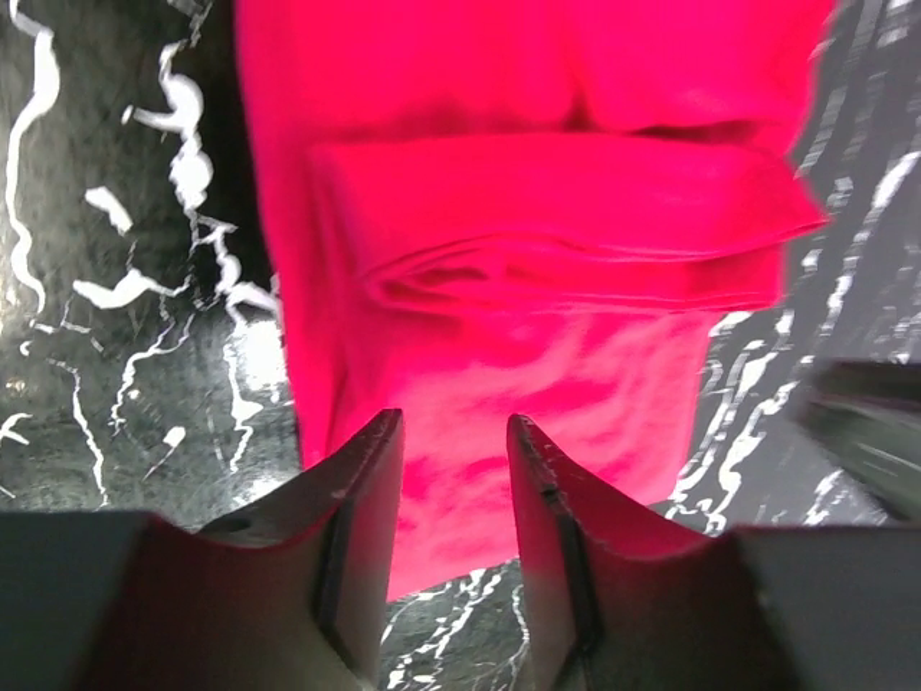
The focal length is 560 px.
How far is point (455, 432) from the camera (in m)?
0.189
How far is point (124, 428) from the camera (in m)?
0.156
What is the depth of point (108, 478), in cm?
16.1
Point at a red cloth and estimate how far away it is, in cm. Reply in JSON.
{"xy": [523, 197], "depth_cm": 12.8}
